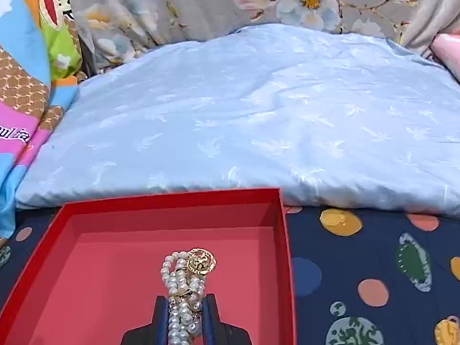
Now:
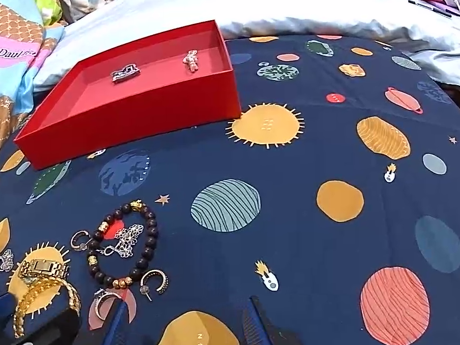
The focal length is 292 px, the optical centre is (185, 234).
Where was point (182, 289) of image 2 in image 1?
out of view
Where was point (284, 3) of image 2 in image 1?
[368, 133]
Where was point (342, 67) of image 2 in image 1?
[437, 330]
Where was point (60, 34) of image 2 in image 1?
[72, 97]
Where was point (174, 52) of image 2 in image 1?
[208, 223]
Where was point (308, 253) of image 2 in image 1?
out of view
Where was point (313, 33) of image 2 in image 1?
[405, 213]
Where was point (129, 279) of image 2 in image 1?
out of view
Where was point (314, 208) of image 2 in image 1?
out of view
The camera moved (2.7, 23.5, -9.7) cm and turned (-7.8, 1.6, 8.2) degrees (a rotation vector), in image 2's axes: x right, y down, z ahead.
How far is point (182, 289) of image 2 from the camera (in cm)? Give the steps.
Match in image 1: out of view, so can't triangulate
Depth ≈ 17.3 cm
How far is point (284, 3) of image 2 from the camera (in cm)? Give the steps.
Match in image 1: (368, 133)
Lens distortion: too large to triangulate
Depth ≈ 41.4 cm
